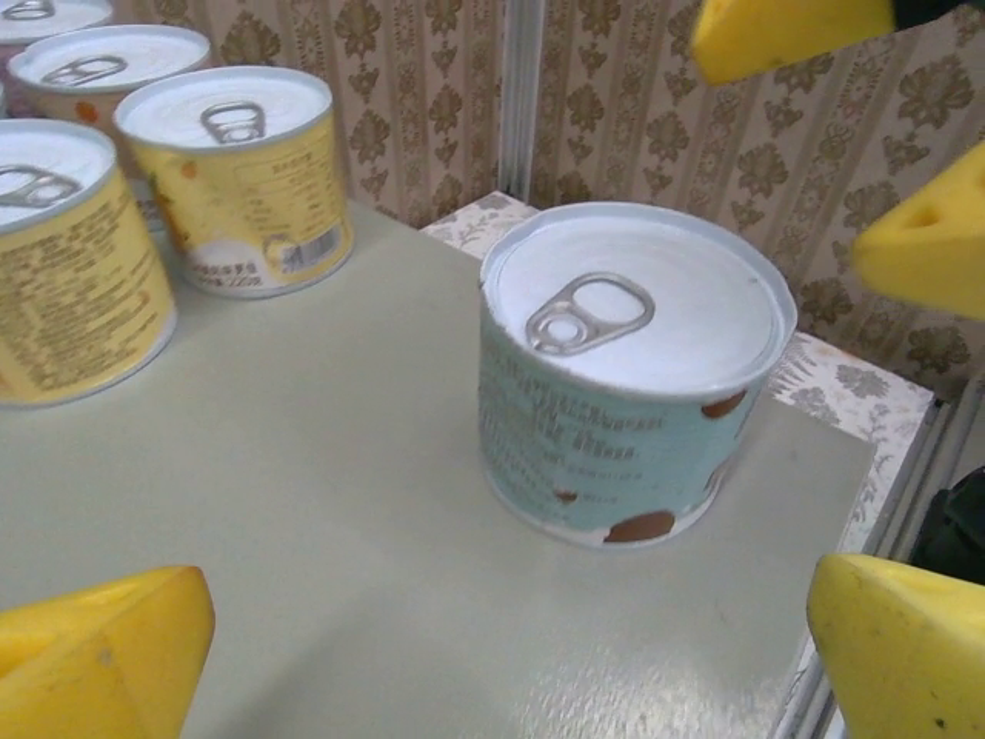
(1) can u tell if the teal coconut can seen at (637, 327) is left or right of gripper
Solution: right
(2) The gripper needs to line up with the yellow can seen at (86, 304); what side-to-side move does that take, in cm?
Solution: left 12.8 cm
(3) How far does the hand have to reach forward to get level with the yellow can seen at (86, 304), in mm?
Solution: 102 mm
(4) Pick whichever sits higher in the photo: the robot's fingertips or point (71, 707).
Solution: the robot's fingertips
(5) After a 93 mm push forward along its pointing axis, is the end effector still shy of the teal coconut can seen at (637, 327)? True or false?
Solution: false
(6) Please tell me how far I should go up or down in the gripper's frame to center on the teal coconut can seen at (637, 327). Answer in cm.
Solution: up 2.1 cm
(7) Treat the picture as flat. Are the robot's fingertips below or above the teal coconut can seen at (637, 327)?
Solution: below
